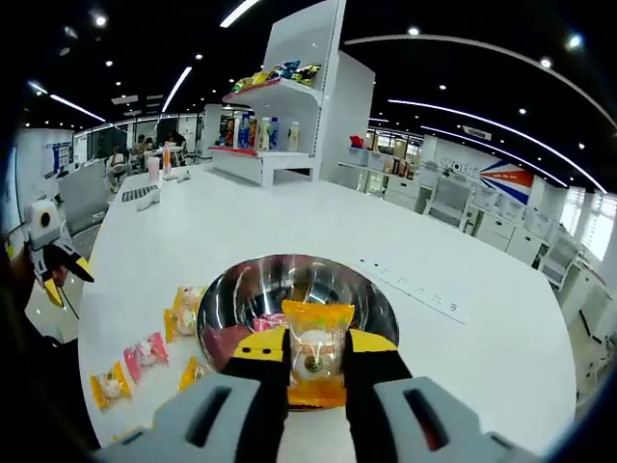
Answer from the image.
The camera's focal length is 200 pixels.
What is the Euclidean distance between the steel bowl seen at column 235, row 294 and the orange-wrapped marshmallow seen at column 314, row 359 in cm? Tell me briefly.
Estimated: 15.4cm.
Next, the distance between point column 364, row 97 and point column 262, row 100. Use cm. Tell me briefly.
Somewhere around 256.8cm.
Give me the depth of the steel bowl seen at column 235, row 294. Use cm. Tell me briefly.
Somewhere near 21.1cm.
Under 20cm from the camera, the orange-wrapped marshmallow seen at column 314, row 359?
yes
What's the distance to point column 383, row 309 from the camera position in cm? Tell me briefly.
About 20.0cm from the camera.
